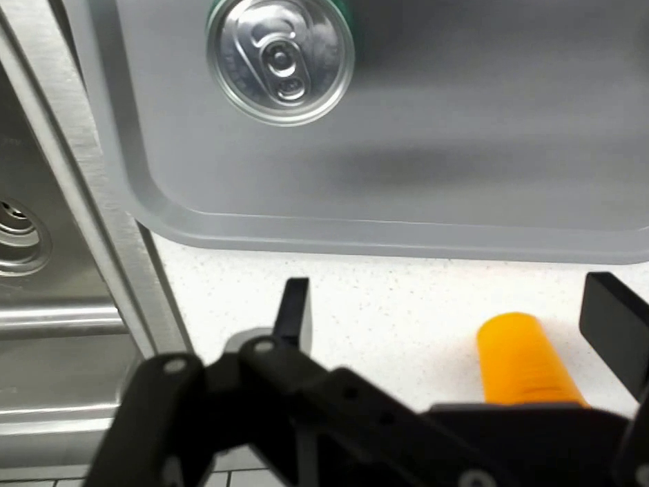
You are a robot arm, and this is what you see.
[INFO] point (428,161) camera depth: 33.2 centimetres
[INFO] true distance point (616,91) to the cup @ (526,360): 20.0 centimetres
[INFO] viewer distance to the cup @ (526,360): 37.7 centimetres
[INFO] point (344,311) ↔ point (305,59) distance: 27.4 centimetres
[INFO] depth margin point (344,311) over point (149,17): 15.2 centimetres
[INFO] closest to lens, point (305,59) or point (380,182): point (305,59)
